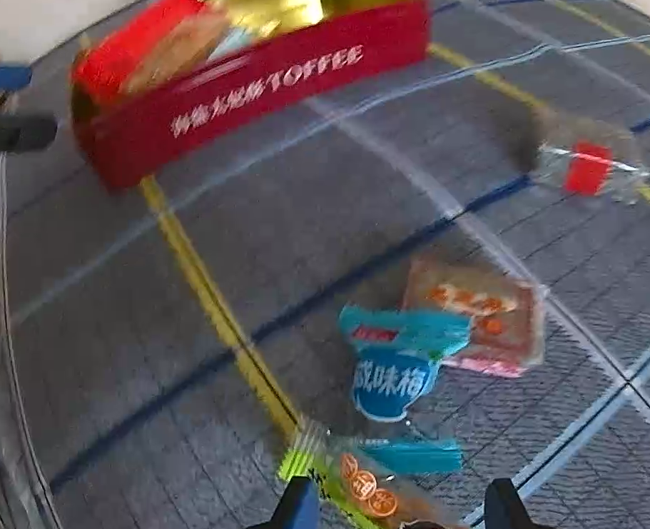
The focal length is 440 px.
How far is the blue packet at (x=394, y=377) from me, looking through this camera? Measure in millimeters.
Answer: 124 millimeters.
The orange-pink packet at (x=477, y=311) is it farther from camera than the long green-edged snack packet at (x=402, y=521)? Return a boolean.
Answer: True
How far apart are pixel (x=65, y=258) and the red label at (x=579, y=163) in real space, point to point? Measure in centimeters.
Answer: 27.2 centimeters.
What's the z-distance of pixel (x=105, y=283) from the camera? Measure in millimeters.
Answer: 203 millimeters.
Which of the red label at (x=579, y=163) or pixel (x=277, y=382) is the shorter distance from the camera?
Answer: Pixel (x=277, y=382).
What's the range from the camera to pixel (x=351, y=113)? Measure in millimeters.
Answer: 251 millimeters.
